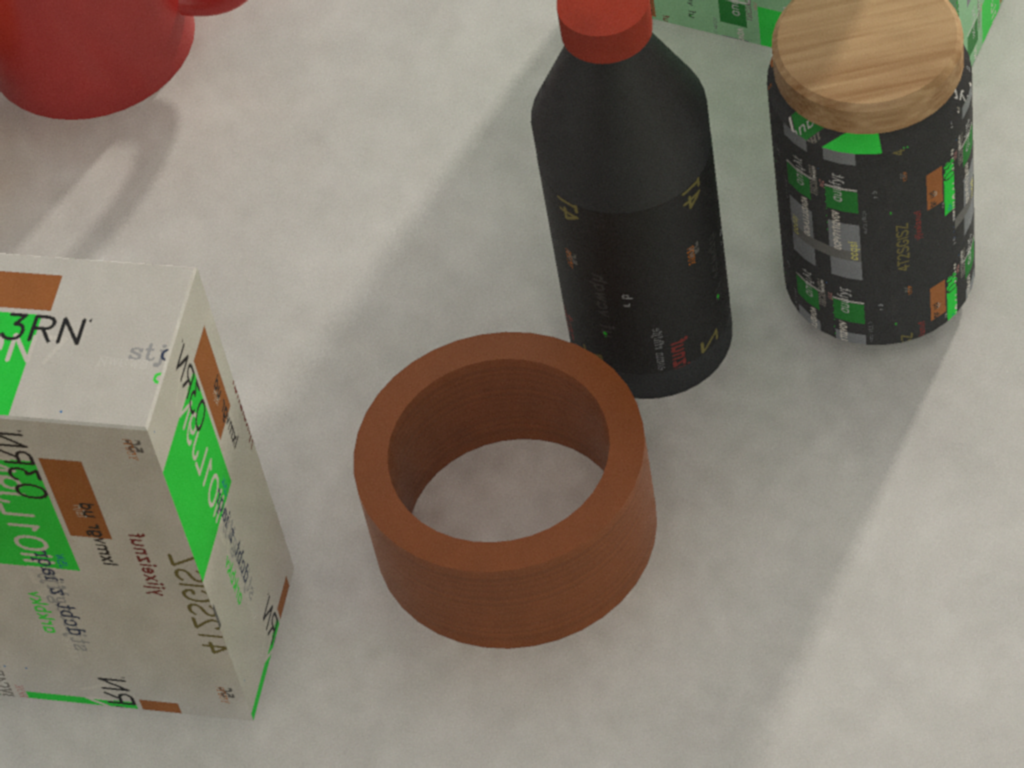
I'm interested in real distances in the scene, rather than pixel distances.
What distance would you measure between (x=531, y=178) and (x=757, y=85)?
9.5 cm

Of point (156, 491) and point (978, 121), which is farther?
point (978, 121)

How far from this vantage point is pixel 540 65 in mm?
1263

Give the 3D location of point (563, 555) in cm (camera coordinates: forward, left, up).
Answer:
(106.8, -1.7, -5.7)

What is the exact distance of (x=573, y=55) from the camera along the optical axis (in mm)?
1049

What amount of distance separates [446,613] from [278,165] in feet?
0.763

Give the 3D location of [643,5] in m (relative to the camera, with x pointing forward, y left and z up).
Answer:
(1.035, -0.042, 0.121)

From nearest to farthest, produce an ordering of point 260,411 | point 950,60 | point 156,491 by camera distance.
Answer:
point 156,491, point 950,60, point 260,411

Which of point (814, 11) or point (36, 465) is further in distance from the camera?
point (814, 11)

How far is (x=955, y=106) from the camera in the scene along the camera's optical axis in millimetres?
1077

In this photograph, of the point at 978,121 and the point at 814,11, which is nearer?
the point at 814,11

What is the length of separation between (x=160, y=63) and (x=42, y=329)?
301 millimetres

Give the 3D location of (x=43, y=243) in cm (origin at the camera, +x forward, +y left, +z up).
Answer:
(124.0, 17.9, 5.4)

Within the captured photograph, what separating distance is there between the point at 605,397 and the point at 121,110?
277 millimetres

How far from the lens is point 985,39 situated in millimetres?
1242

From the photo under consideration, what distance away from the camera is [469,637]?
3.620 ft

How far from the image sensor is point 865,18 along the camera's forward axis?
3.543 feet

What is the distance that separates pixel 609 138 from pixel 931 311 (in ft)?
0.514

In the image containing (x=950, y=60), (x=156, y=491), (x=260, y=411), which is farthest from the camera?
(x=260, y=411)

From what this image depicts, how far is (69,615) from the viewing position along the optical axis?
1064mm

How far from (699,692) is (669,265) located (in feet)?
0.476

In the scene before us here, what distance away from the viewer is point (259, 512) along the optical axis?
1.087m

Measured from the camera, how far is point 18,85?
126.9 cm
